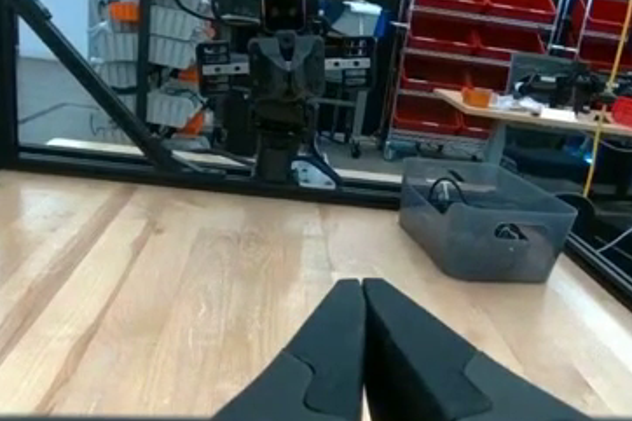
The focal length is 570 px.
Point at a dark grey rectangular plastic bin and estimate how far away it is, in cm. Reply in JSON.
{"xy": [493, 241], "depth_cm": 55.9}
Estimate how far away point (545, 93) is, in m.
2.61
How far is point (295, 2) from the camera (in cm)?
56.8
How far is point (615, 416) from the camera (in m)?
0.39
